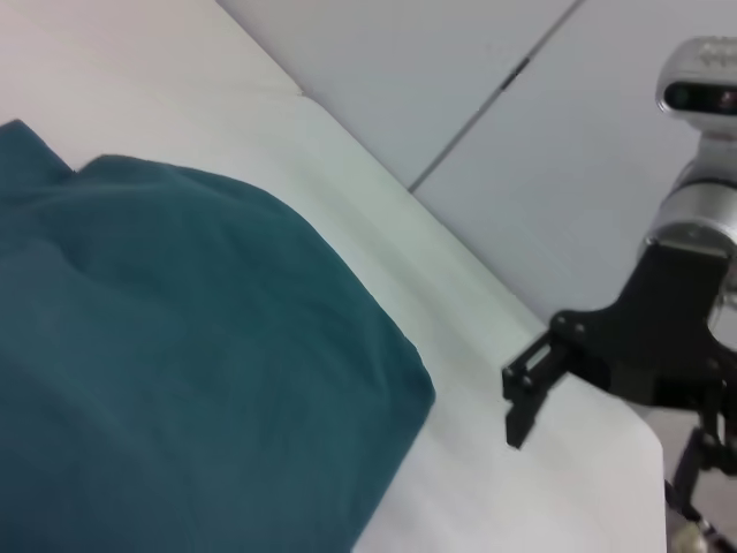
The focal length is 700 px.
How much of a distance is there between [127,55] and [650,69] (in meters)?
0.50

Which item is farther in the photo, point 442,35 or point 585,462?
point 442,35

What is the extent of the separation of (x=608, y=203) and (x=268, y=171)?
38.2cm

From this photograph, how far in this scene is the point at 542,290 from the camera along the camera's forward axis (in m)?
0.81

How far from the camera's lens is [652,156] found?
28.99 inches

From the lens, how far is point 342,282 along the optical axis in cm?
38.9

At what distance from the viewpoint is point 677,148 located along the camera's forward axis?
2.378 ft

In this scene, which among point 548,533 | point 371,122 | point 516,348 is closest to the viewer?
point 548,533

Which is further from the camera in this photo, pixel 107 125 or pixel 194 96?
pixel 194 96

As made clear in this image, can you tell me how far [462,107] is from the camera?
80.2 cm

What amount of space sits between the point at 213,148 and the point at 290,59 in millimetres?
350

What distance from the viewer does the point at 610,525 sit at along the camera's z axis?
534 millimetres

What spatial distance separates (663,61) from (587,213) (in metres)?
0.17

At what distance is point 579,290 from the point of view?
2.608 ft

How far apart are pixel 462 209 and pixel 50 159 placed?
52.1cm

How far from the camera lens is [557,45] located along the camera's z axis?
2.454 feet

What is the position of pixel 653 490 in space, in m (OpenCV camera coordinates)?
(0.266, 0.191, 0.645)

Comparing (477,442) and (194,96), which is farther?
(194,96)

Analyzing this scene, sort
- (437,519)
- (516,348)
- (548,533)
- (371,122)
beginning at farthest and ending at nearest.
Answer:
1. (371,122)
2. (516,348)
3. (548,533)
4. (437,519)

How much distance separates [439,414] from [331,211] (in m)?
0.23

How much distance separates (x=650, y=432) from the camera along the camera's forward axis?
0.76m

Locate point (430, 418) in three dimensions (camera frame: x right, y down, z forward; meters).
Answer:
(0.047, 0.093, 0.473)

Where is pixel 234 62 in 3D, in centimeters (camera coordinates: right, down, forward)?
(-13.6, -23.5, 75.8)
